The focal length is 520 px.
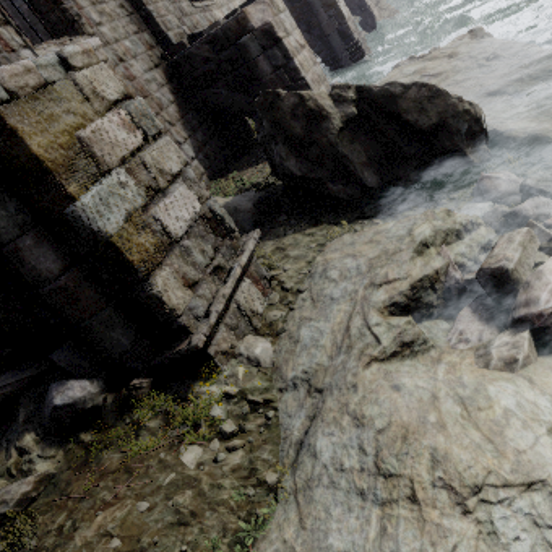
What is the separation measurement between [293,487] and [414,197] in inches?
217

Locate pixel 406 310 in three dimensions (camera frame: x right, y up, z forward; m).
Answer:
(1.51, -0.39, 5.80)

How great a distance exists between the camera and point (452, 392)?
13.9ft

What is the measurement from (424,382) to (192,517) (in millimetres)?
2223

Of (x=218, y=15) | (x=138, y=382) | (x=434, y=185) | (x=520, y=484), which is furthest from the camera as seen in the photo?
(x=218, y=15)

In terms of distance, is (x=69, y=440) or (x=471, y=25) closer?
(x=69, y=440)

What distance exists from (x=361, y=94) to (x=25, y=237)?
18.6 feet

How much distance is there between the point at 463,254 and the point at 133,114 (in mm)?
4242

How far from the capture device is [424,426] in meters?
3.93

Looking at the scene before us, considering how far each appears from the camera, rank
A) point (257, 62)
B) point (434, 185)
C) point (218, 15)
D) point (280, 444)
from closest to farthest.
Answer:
point (280, 444) → point (434, 185) → point (257, 62) → point (218, 15)

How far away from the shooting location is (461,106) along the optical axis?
787cm

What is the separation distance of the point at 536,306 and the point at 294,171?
16.2ft

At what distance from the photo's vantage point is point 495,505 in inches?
125

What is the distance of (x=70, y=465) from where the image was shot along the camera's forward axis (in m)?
5.09

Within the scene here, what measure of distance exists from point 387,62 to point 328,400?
16.8 m

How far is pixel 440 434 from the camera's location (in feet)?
12.4

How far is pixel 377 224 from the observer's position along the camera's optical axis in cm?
803

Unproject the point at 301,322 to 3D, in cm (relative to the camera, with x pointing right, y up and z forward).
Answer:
(35, -55, 643)

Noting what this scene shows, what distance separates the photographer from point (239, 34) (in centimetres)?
1237

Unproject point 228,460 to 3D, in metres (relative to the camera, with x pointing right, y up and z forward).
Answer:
(-0.40, -1.67, 4.92)

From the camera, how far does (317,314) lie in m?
6.33

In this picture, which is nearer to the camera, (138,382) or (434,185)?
(138,382)

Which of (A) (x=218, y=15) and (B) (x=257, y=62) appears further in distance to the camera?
(A) (x=218, y=15)
